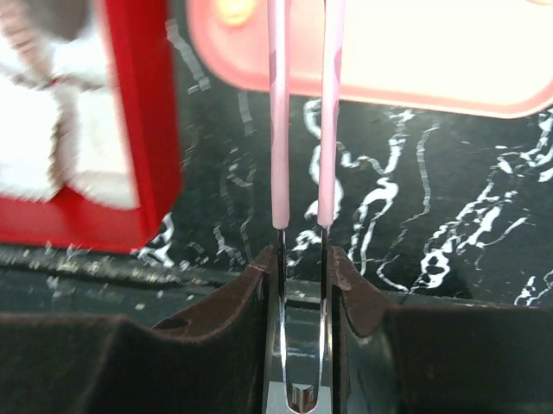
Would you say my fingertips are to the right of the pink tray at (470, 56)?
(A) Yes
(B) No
(B) No

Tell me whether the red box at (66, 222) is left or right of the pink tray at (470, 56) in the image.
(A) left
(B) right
(A) left

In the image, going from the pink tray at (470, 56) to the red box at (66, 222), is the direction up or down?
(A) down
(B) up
(A) down

